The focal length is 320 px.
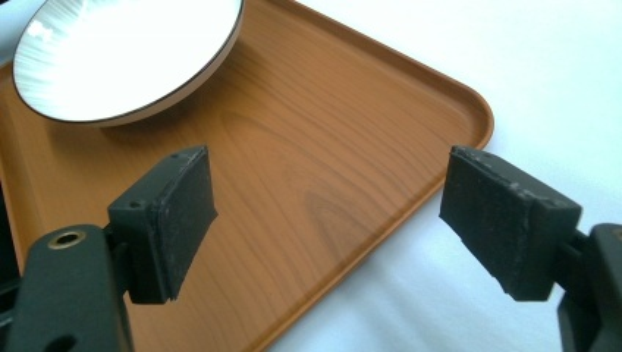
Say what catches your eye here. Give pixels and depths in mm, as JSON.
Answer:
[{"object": "plate", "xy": [110, 60], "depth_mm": 271}]

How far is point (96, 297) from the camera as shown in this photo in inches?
2.10

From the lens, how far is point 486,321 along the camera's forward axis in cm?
13.7

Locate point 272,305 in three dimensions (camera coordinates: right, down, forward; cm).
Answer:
(-1.9, 6.4, 15.7)

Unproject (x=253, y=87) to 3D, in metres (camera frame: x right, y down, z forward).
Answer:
(-0.045, -0.069, 0.248)

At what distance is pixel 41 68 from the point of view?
25.2 centimetres

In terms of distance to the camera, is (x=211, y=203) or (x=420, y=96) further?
(x=420, y=96)

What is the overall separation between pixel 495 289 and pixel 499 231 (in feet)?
0.273

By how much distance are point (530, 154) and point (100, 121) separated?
0.866ft

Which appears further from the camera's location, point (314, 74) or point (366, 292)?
point (314, 74)

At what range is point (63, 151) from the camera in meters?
0.244

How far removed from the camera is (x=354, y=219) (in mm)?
174

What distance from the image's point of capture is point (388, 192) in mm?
179

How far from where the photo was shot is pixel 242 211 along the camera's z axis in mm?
189

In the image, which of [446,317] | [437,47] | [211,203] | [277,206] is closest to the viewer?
[211,203]

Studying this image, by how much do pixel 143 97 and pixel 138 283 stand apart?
21.5 centimetres

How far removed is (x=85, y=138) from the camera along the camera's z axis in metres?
0.249

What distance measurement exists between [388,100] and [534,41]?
0.119 metres
